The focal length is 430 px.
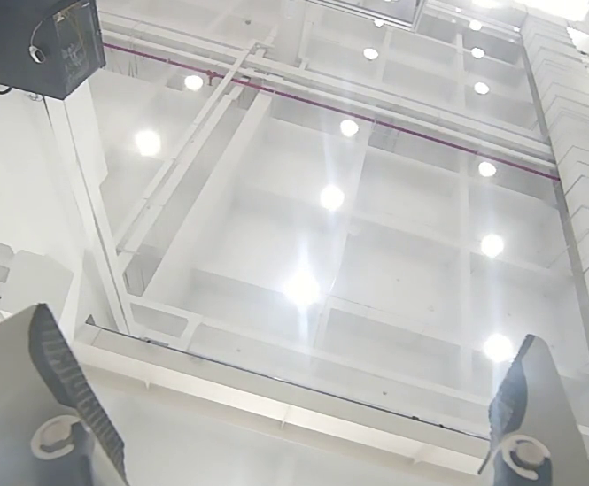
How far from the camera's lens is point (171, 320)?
2.89 metres

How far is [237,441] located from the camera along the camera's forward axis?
280.4cm

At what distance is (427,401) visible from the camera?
9.501 ft

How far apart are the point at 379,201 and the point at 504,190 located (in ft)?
5.35

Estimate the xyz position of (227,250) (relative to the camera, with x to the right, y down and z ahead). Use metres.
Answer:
(-0.590, 0.066, 3.786)

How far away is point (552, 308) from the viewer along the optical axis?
3858 millimetres

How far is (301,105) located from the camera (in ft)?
16.37

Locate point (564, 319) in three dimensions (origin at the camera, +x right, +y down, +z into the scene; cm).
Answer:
(250.3, 68.4, 376.4)

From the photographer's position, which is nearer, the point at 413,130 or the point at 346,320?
the point at 346,320

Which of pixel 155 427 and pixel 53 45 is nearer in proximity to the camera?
pixel 53 45

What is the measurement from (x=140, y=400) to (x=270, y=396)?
42.70 inches

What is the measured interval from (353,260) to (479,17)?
5045mm

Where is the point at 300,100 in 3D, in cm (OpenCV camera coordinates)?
(7.1, -156.0, 499.6)

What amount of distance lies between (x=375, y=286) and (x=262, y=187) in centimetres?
147.7

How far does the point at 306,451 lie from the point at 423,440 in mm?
909

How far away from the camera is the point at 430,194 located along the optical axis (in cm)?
456.5

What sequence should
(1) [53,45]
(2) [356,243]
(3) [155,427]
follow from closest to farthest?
(1) [53,45]
(3) [155,427]
(2) [356,243]

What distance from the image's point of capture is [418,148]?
503.8 cm

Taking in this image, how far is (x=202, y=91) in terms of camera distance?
15.845 feet

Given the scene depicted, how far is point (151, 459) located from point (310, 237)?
89.21 inches

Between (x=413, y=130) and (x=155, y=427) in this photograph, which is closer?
(x=155, y=427)

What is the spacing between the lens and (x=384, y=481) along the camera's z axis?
2.73 metres

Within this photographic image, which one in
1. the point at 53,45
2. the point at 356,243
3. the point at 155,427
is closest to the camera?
the point at 53,45
